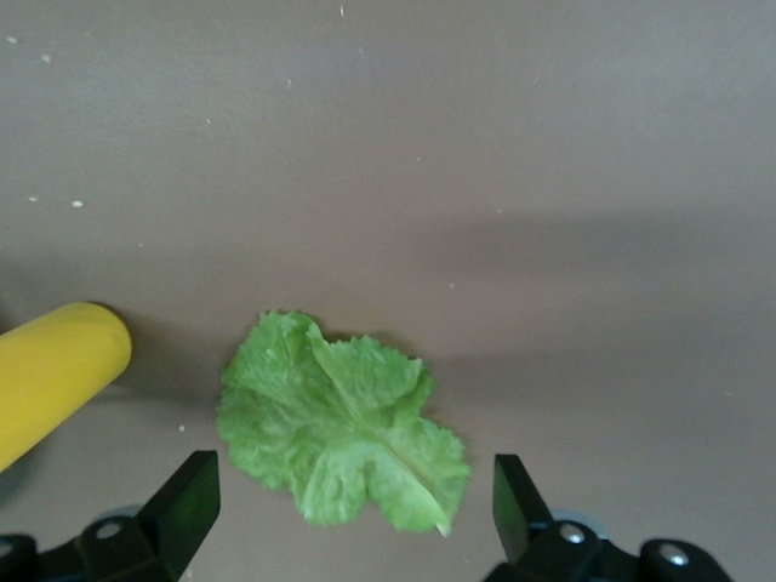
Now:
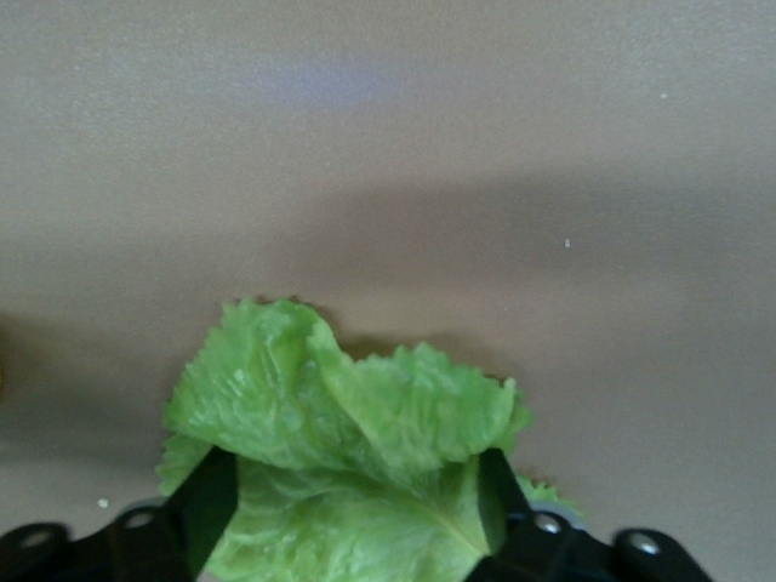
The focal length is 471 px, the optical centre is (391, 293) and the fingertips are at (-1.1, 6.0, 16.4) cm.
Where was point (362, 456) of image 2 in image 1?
[335, 401]
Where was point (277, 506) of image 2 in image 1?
[285, 430]
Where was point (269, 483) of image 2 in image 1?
[282, 415]
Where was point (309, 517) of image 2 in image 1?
[304, 438]
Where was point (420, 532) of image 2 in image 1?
[368, 447]
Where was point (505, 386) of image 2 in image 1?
[414, 360]
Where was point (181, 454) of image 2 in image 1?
[231, 398]
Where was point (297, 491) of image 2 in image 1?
[297, 421]
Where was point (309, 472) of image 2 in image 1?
[305, 409]
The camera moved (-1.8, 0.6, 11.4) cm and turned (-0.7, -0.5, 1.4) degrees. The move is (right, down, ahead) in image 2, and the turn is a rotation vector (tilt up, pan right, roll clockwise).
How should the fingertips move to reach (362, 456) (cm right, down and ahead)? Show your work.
Same point in image 1: (335, 401)
Lens distortion: small
With the camera's turn undone = (335, 401) rotated by (0.7, 0.5, -1.4) degrees = (342, 396)
Disparity in y = 396 - 456 = -60 px
Pixels from centre = 396 - 293 = 103 px
Depth = (focal length × move down - pixels from centre × move ahead) / disparity = (471 × 0.6 - 103 × 11.4) / (-60) = (282.6 - 1174.2) / (-60) = -891.6 / (-60) = 14.9 cm
Right of the camera = (x - centre x) × depth / focal length = (362 - 391) × 14.9 / 471 = -0.9 cm
Down from the camera = (y - centre y) × depth / focal length = (456 - 293) × 14.9 / 471 = 5.2 cm
From the fingertips = (right, down, depth) - fingertips = (-0.9, 5.2, 14.9) - (-1.1, 6.0, 16.4) = (0.2, -0.8, -1.5) cm
Between the fingers? maybe
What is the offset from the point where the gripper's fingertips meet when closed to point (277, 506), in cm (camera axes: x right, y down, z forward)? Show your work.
Same point in image 1: (285, 430)
Lens distortion: small
With the camera's turn undone = (285, 430) rotated by (0.7, 0.5, -1.4) degrees = (293, 426)
Disparity in y = 426 - 506 = -80 px
Pixels from centre = 426 - 293 = 133 px
Depth = (focal length × move down - pixels from centre × move ahead) / disparity = (471 × 0.6 - 133 × 11.4) / (-80) = (282.6 - 1516.2) / (-80) = -1233.6 / (-80) = 15.4 cm
Right of the camera = (x - centre x) × depth / focal length = (277 - 391) × 15.4 / 471 = -3.7 cm
Down from the camera = (y - centre y) × depth / focal length = (506 - 293) × 15.4 / 471 = 7.0 cm
From the fingertips = (right, down, depth) - fingertips = (-3.7, 7.0, 15.4) - (-1.1, 6.0, 16.4) = (-2.6, 1.0, -1.0) cm
Between the fingers? maybe
